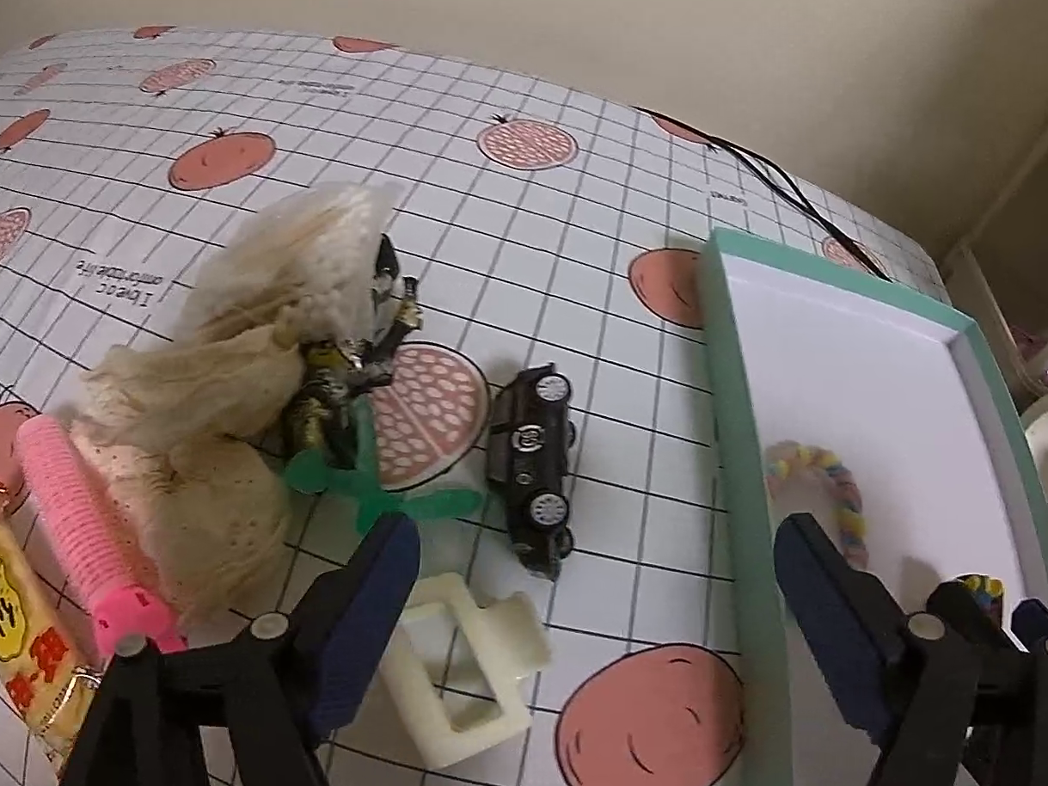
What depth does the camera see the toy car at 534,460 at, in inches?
6.4 inches
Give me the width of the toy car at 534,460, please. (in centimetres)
2.7 centimetres
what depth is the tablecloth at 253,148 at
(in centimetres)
25.1 centimetres
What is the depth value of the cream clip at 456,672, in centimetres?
14.5 centimetres
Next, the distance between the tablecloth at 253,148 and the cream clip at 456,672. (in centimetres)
30.5 centimetres
